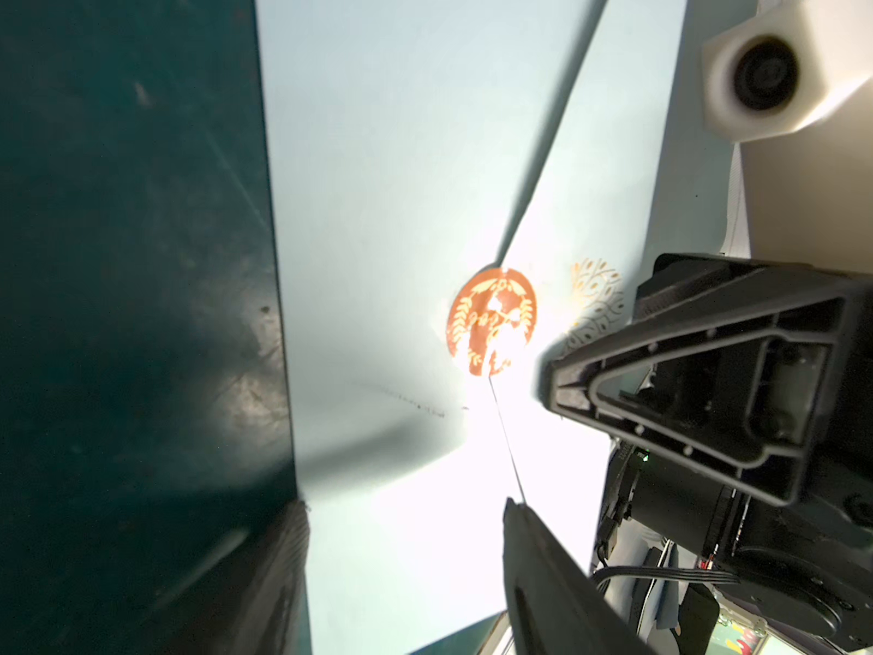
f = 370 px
What is the remaining forward travel for the fingers to reach the round orange seal seen at (491,320)? Give it in cm. Leave out the unit.
=> 4.2
How far up or down in the gripper frame must the TCP shift to be aligned with the round orange seal seen at (491,320)? Give it in cm. Leave out the unit. Count down as positive.
=> -3.4
lateral delta fingertips to the round orange seal seen at (491,320)
Give it in cm. Leave out the unit. Use signs: + is right.
=> +2.6
